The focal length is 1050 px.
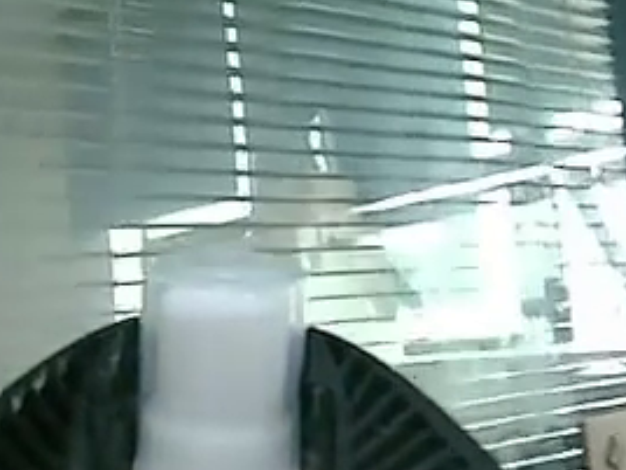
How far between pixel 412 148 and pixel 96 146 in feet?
1.06

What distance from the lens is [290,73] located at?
0.87 metres

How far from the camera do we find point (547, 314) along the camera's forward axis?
1.05m

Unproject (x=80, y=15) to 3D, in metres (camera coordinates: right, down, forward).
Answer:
(-0.165, -0.156, 0.738)

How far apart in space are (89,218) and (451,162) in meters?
0.39

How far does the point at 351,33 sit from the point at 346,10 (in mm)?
21

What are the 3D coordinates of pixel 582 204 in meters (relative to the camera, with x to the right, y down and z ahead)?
(0.277, -0.032, 1.104)

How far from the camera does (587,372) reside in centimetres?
108.0

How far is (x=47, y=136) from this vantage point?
711 millimetres

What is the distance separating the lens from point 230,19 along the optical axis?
0.83 meters

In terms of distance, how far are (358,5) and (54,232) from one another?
0.37m

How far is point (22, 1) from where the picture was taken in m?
0.71

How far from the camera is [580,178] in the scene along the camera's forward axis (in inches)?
43.55

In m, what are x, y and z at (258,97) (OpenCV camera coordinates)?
(-0.044, -0.111, 0.841)

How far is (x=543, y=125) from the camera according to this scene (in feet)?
3.53

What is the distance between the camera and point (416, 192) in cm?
94.7

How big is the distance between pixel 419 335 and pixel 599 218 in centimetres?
29.8

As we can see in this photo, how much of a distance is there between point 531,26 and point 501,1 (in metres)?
0.05
